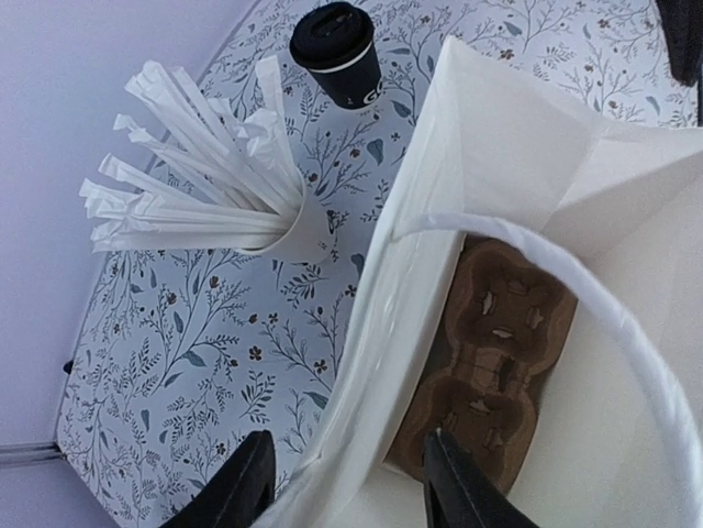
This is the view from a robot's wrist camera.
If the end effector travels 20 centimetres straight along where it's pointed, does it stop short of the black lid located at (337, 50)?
yes
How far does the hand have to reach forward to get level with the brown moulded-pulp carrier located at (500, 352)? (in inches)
Looking down the gripper's axis, the fingertips are behind the brown moulded-pulp carrier located at (500, 352) by 6.3 inches.
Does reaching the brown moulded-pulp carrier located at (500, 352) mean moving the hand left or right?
For alignment with the brown moulded-pulp carrier located at (500, 352), the direction of travel is right.
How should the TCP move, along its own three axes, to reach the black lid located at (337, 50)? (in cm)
The TCP reaches the black lid located at (337, 50) after a tool-frame translation of 1.2 centimetres left, 12.9 centimetres up and 31.0 centimetres forward.
